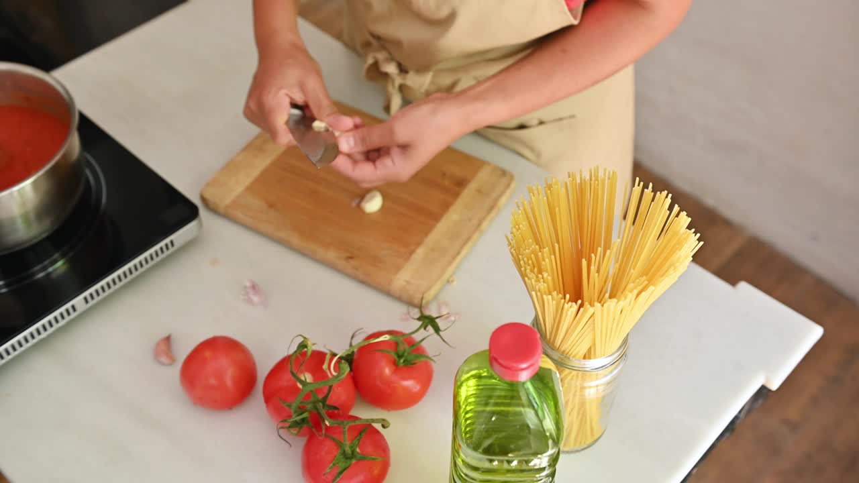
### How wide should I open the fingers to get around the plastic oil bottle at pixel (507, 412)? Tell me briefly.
About 0.081 m, judging by the image.

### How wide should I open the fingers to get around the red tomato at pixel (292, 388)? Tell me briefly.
About 0.077 m, judging by the image.

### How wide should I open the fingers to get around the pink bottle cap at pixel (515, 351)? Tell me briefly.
About 0.038 m, judging by the image.

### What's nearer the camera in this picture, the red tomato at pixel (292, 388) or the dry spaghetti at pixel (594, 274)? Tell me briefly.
the dry spaghetti

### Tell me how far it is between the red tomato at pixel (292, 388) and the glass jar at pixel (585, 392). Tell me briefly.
About 0.246 m.

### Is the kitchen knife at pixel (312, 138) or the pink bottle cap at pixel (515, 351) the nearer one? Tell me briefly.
The pink bottle cap is nearer the lens.

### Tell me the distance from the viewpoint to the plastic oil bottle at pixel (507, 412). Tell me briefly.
It's 0.900 m away.

